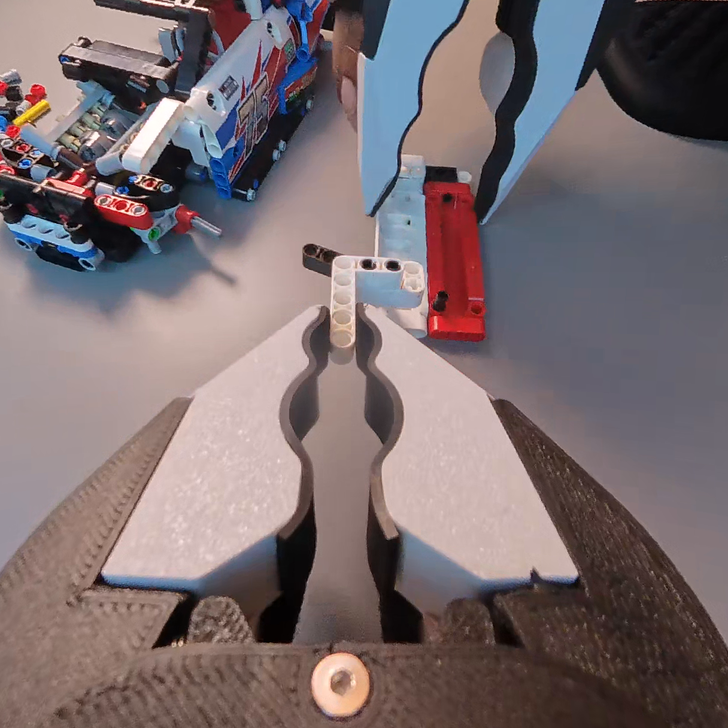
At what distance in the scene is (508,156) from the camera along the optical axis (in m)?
0.20

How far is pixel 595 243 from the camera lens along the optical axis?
237 mm

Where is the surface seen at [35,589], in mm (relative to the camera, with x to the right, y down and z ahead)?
(-43, 29, 61)

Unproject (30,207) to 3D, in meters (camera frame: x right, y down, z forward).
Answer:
(-0.139, -0.065, 0.193)

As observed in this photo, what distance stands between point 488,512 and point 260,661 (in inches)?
1.53

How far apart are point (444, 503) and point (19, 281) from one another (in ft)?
0.71

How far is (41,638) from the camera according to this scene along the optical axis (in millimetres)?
56

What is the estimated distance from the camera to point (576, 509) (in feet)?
0.25

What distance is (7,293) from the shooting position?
7.91 inches

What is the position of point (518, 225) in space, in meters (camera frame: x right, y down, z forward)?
(0.075, -0.069, 0.241)

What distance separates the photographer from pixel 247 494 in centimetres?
7.5

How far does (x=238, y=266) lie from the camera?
217mm

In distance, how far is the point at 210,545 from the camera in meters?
0.07

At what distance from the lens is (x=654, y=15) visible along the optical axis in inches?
12.26
